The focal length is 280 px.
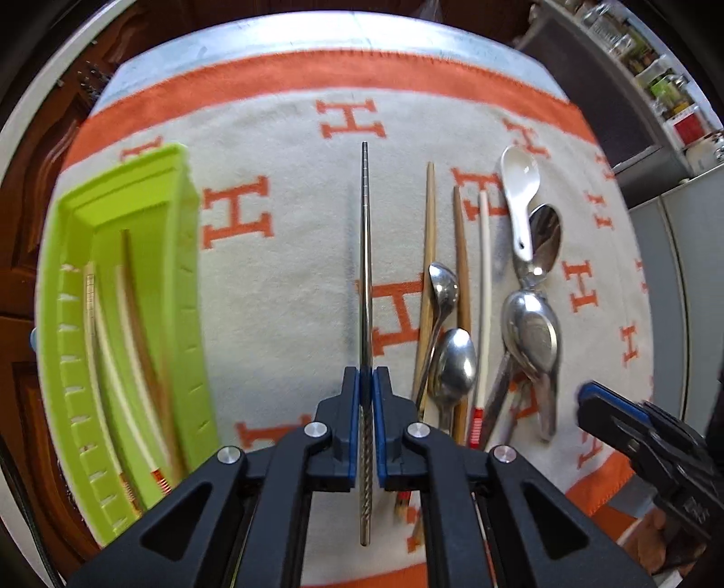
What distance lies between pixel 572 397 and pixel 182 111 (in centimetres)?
40.9

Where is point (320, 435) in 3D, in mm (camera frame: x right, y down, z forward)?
(-12, 40, 79)

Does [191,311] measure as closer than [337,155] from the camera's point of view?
Yes

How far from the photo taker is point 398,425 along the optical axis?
0.09 metres

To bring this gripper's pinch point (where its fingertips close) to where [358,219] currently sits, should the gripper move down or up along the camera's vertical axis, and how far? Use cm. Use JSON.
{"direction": "up", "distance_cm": 8.9}

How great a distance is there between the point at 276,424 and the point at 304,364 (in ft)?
0.13

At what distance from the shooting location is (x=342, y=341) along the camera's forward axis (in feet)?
0.51

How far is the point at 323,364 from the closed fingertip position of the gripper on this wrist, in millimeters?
30

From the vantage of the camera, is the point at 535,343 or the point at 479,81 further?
the point at 479,81

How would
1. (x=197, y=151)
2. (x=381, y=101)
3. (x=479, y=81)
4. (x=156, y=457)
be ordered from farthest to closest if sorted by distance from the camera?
(x=479, y=81) → (x=381, y=101) → (x=197, y=151) → (x=156, y=457)

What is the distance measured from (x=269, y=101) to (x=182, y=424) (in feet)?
0.74

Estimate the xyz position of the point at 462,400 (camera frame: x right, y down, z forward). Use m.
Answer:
(0.062, 0.057, 0.155)

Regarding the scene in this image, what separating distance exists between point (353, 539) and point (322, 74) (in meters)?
0.36

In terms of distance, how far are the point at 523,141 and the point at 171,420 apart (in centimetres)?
34.0

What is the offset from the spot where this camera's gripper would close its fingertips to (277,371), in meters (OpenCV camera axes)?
(-0.046, 0.001, 0.017)

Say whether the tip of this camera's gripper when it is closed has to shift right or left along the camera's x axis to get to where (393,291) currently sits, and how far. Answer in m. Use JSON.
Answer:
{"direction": "right", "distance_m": 0.020}

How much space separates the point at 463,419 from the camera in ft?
0.51

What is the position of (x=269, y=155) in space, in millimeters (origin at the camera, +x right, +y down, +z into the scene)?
(-61, -103, 162)

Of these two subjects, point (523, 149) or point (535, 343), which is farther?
point (523, 149)

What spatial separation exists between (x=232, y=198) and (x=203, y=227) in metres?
0.03

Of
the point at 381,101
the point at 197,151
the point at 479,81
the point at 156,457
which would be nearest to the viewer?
the point at 156,457

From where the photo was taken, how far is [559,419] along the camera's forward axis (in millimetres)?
170

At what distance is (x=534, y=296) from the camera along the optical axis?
16.6 cm

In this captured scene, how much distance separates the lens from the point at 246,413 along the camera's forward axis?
0.14 metres

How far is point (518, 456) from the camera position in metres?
0.06

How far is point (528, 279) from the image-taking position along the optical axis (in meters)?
0.17

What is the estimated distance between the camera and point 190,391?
0.377 feet
